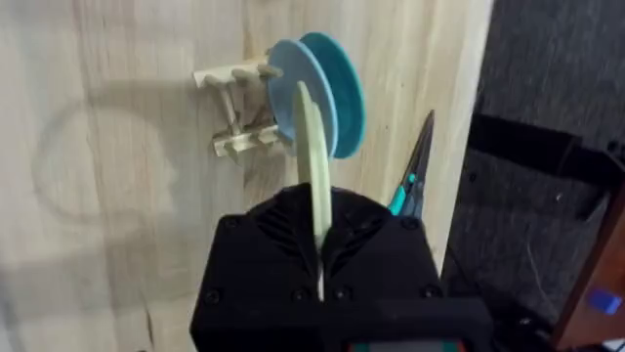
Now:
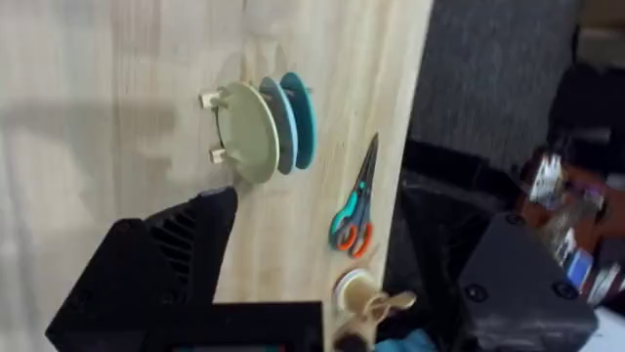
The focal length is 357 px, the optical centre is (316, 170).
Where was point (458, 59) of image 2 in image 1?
[543, 15]
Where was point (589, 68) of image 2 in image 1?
out of view
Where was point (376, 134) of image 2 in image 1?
[431, 112]
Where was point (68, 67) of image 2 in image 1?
[21, 46]
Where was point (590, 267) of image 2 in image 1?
out of view
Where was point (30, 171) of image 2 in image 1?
out of view
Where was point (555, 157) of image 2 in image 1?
out of view
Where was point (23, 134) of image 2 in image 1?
out of view
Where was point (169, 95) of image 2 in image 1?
[153, 74]
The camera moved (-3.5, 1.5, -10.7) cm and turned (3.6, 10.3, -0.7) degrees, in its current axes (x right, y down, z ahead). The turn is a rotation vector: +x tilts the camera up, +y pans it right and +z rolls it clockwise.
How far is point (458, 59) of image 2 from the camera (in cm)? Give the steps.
Match in image 1: (543, 15)
Lens distortion: small
Corrected for the turn = (543, 15) rotated by (-3.6, -10.3, 0.7) degrees = (459, 55)
Shift in y = 55 - 59 = -4 px, too small to triangulate
Depth ≈ 204.0 cm
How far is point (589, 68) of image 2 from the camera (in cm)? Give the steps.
Match in image 1: out of view, so can't triangulate
Depth ≈ 262.3 cm
